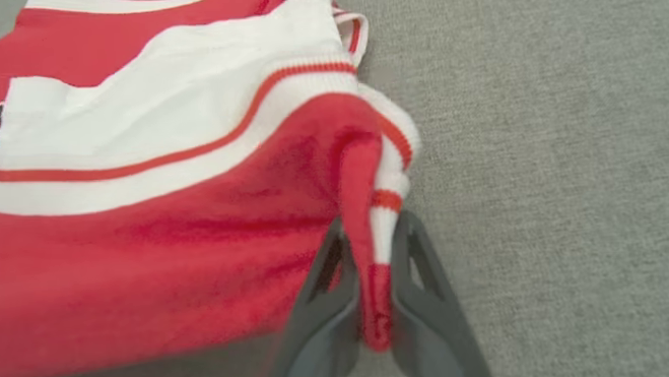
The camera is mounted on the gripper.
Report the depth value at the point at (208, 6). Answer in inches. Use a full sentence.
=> The point at (208, 6) appears at a camera distance of 8.8in.
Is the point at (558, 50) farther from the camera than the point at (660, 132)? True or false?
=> true
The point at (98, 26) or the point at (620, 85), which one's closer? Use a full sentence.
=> In this photo, of the point at (620, 85) and the point at (98, 26), the one closer to the camera is the point at (620, 85).
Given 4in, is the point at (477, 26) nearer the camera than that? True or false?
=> false
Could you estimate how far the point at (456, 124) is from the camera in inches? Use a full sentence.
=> Looking through the camera, the point at (456, 124) is about 6.9in away.
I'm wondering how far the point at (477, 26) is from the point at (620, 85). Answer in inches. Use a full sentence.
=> distance from the point at (620, 85) to the point at (477, 26) is roughly 2.4in
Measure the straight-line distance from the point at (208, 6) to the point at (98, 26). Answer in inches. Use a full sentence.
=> The distance of the point at (208, 6) from the point at (98, 26) is about 2.2in.
